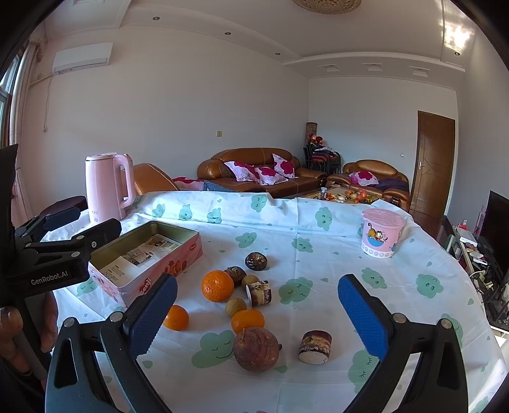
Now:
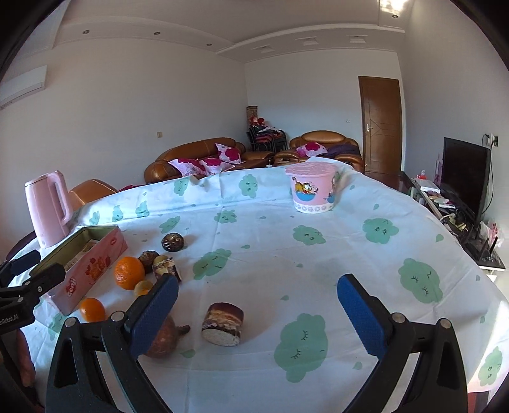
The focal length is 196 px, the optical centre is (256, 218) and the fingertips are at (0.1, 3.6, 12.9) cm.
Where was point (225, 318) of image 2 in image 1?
[323, 343]
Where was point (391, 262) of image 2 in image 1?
[432, 314]
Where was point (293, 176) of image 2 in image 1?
[369, 222]
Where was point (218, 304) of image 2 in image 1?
[317, 331]
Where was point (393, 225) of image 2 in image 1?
[439, 284]
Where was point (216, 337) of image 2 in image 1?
[311, 357]
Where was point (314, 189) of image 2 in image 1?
[384, 238]
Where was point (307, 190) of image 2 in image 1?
[378, 238]
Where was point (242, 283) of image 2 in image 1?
[325, 313]
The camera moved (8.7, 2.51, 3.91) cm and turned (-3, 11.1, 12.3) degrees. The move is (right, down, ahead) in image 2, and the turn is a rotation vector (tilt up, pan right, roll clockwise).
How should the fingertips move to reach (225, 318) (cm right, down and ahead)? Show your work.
Match in image 1: (323, 343)
Lens distortion: too large to triangulate
Depth by eye ≈ 14.4 cm
Right of the camera ≈ -2.6 cm
Down from the camera ≈ 8.1 cm
Offset = (right, down, depth) − fingertips = (-2.6, 8.1, 14.4) − (0.1, 3.6, 12.9) = (-2.7, 4.5, 1.5) cm
Would the fingertips close on that exact spot? no
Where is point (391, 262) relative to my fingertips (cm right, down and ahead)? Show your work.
Match in image 1: (432, 314)
Lens distortion: too large to triangulate
Depth by eye ≈ 19.9 cm
Right of the camera ≈ 16.9 cm
Down from the camera ≈ 5.5 cm
Offset = (right, down, depth) − fingertips = (16.9, 5.5, 19.9) − (0.1, 3.6, 12.9) = (16.8, 1.9, 7.0) cm
Would the fingertips close on that exact spot? no
